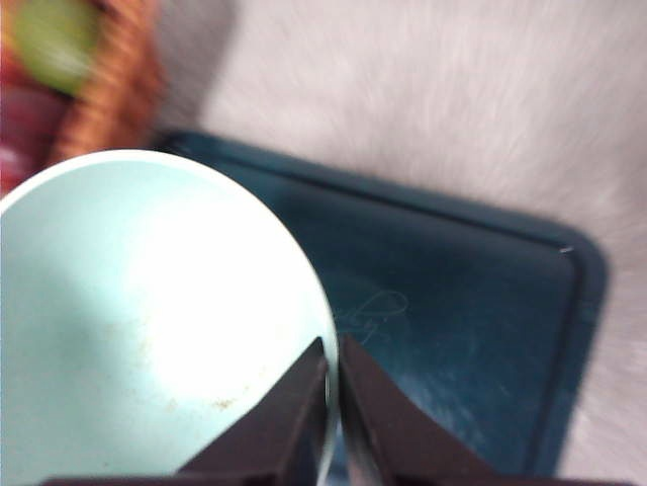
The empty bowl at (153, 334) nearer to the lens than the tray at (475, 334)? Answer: Yes
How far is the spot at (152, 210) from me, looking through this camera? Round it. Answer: About 16 cm.
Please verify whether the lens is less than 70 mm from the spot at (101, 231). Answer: No
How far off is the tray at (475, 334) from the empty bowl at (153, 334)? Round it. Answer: That's roughly 15 cm.
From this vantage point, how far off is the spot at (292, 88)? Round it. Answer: About 28 cm.
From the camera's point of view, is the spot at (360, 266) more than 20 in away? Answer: No
